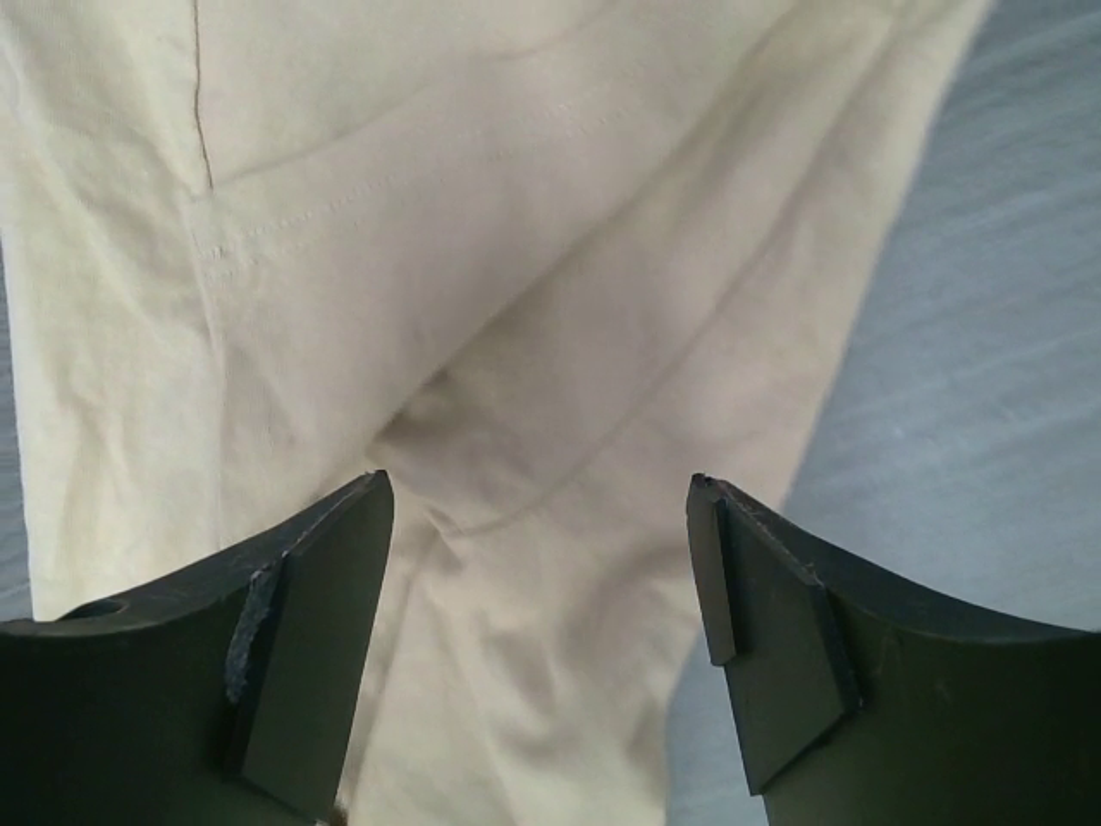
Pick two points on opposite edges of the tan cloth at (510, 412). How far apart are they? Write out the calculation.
True size ~ 25.1 cm
Endpoints: (19, 412), (816, 412)
Apparent size = 816 - 19 = 797 px
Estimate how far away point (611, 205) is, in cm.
18.0
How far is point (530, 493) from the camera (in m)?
0.198
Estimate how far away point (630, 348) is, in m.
0.186
